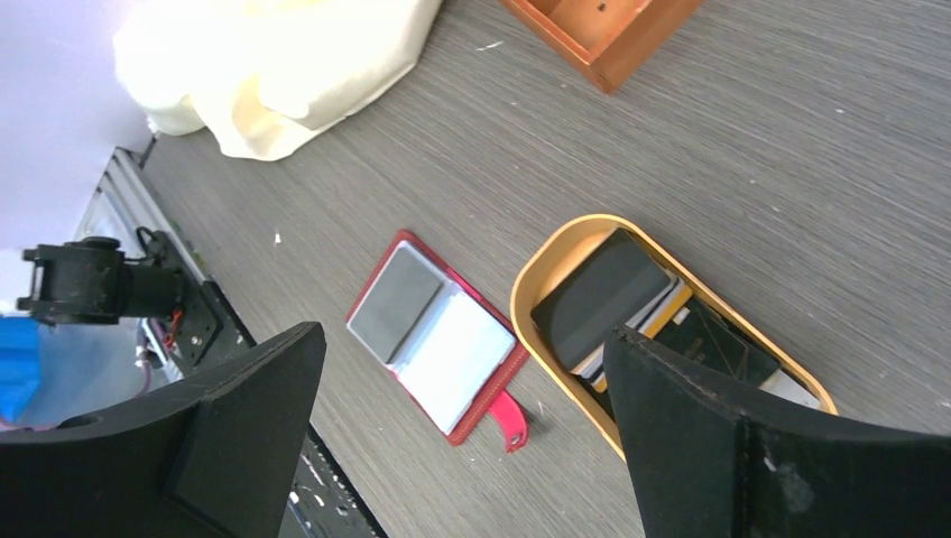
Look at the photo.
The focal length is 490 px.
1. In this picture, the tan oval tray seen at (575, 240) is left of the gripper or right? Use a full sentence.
The lateral correction needed for the tan oval tray is to the right.
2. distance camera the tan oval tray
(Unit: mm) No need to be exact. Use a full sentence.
The camera is separated from the tan oval tray by 322 millimeters.
